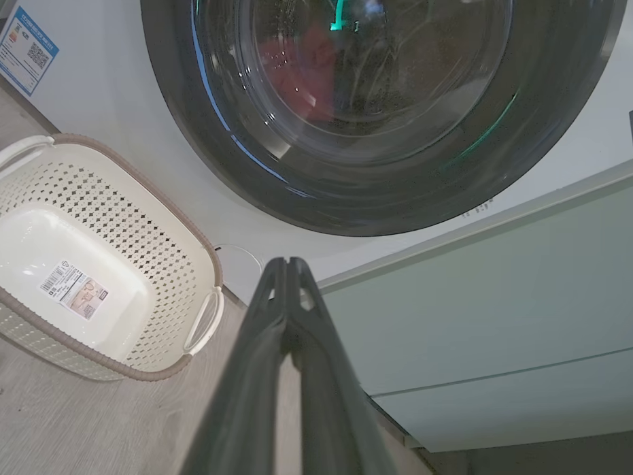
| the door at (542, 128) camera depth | 37.0 centimeters. |
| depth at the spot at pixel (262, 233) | 56.6 centimeters. |
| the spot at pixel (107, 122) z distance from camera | 47.2 centimeters. |
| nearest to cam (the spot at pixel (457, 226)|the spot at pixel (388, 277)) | The spot at pixel (457, 226). |
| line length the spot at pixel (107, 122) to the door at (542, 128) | 57.2 centimeters. |
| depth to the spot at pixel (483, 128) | 39.1 centimeters. |
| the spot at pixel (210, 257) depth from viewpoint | 51.1 centimeters. |
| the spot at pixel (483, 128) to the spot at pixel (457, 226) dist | 15.4 centimeters. |
